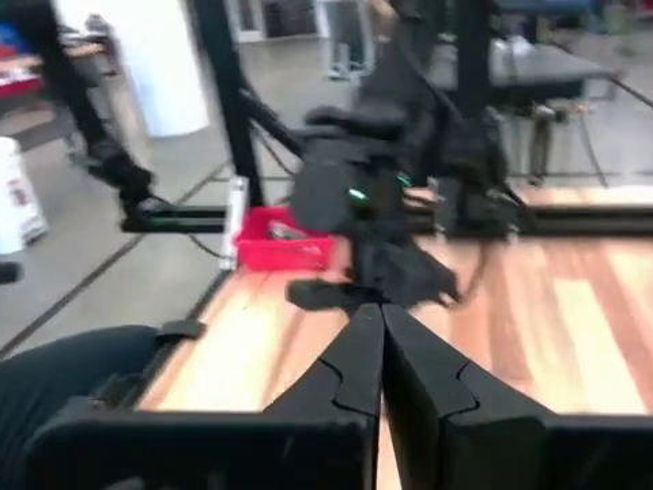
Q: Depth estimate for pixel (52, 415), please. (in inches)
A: 26.8
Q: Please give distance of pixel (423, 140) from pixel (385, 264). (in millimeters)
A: 116
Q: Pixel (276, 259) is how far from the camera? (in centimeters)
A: 65.2
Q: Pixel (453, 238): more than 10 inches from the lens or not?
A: yep
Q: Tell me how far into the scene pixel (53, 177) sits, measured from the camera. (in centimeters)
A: 379.1
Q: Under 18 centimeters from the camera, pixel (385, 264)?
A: nope
